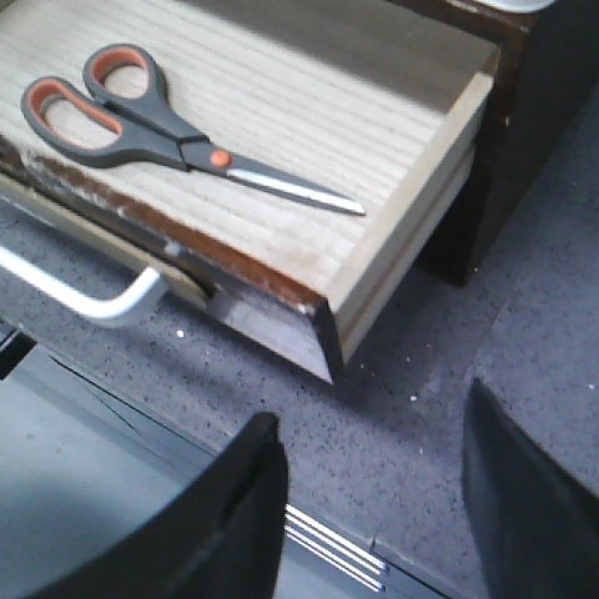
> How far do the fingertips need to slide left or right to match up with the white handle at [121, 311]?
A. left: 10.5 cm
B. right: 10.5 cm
A.
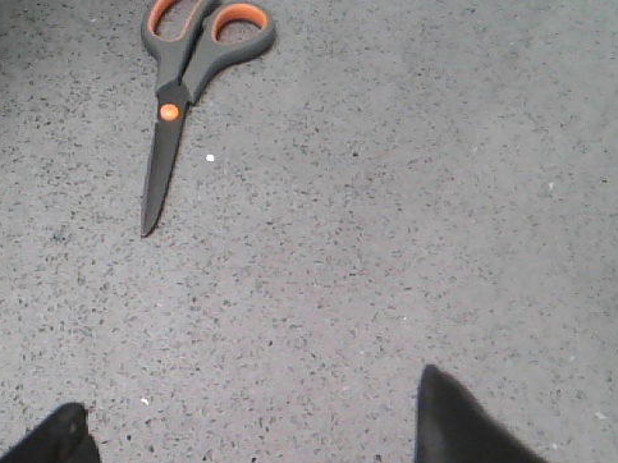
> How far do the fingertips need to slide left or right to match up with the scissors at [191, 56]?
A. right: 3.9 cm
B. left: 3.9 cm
B.
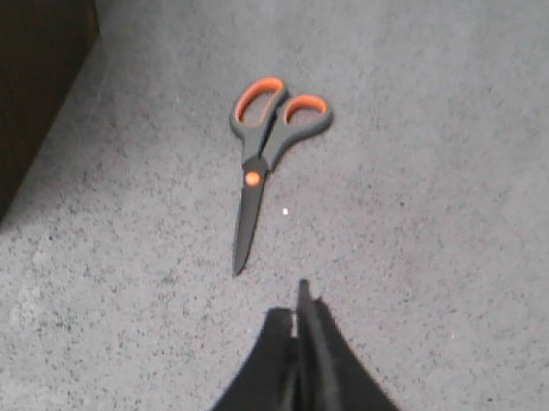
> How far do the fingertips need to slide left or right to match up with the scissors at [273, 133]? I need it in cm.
Left: 1.8 cm
